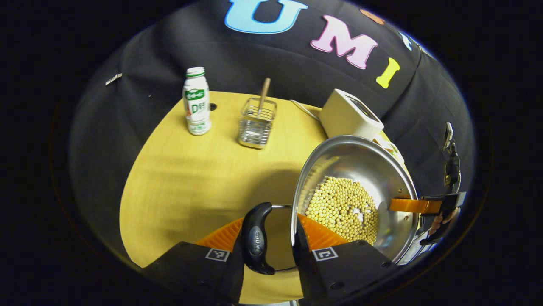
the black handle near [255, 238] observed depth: 9 centimeters
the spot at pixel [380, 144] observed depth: 43 centimeters
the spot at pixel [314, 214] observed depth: 16 centimeters
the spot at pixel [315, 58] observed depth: 45 centimeters
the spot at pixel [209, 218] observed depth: 20 centimeters
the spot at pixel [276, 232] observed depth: 21 centimeters
